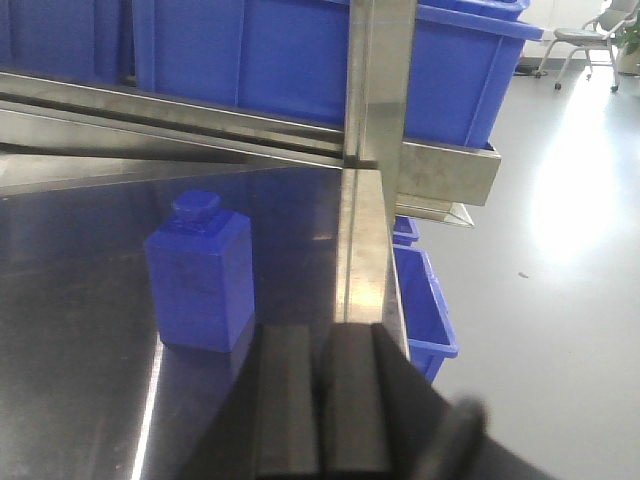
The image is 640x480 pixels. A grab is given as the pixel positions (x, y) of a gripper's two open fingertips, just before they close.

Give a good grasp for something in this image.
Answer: [[147, 285], [264, 232]]

